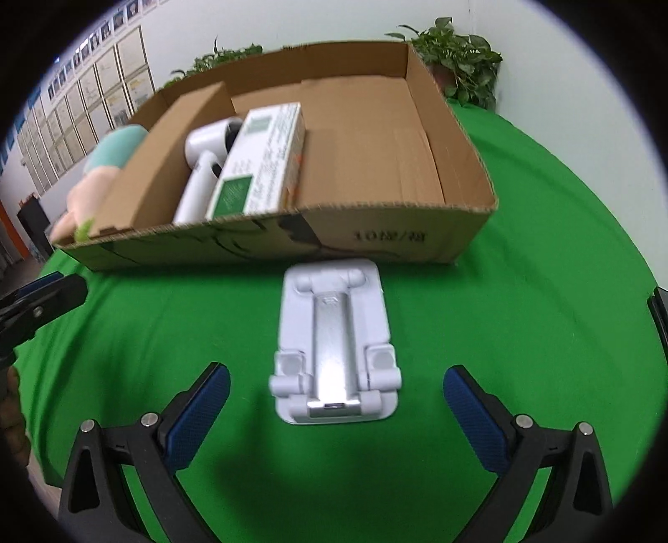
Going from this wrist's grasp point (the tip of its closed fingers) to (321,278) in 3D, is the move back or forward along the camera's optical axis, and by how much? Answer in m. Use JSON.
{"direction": "forward", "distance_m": 0.031}

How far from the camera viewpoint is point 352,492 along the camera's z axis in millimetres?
101

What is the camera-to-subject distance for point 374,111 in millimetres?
263

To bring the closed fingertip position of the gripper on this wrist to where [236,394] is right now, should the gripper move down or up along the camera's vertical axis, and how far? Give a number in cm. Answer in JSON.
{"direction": "down", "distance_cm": 2.8}

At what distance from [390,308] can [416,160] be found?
0.158 m

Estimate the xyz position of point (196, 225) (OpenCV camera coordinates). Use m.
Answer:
(-0.088, -0.040, 0.141)

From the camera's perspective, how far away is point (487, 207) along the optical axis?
0.118 metres

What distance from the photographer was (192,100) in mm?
235

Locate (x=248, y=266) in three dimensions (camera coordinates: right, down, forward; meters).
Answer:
(-0.071, -0.018, 0.201)

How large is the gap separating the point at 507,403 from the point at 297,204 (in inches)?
8.74

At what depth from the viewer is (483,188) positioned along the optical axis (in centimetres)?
13.2

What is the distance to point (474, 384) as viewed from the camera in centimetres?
8.6

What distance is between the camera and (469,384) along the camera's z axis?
0.288 ft

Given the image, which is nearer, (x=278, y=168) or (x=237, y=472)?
(x=237, y=472)

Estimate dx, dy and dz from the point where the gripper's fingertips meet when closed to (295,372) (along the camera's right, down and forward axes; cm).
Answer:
(-2.3, 0.8, 0.2)

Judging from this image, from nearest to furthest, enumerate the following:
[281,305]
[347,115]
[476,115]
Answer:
[281,305] < [347,115] < [476,115]

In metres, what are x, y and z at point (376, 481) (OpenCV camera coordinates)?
(0.021, 0.099, 0.104)

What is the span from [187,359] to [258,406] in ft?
0.215

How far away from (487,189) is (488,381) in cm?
11.6

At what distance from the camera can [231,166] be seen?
0.649 ft

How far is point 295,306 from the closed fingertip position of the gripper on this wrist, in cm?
4.7

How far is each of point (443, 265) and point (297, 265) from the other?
0.111 m

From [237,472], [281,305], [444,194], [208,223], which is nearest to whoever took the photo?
[237,472]

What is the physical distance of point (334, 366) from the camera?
12.4 centimetres

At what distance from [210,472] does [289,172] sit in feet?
0.754
